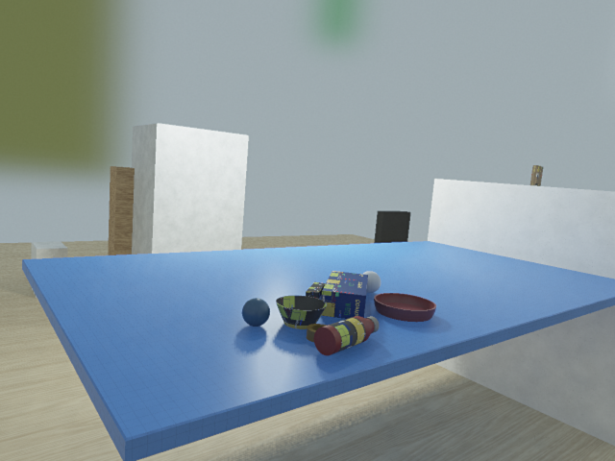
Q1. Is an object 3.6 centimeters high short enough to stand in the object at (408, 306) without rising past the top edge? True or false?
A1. False.

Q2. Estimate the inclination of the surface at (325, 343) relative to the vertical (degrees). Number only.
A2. 0

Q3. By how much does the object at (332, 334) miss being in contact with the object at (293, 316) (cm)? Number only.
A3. 5.6

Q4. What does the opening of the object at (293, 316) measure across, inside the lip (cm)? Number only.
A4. 9.8

